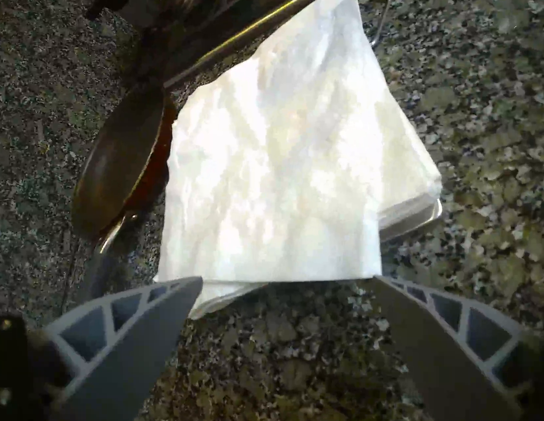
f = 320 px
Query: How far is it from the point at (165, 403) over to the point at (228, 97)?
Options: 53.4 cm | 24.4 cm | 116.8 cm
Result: 24.4 cm
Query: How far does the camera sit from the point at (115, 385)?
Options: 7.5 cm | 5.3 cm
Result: 7.5 cm
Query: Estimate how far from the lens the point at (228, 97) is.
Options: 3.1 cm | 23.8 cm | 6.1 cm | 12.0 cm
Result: 23.8 cm
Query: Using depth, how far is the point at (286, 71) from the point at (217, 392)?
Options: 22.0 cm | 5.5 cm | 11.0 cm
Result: 22.0 cm
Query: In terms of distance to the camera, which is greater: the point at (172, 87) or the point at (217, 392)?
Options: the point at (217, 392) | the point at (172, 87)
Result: the point at (172, 87)
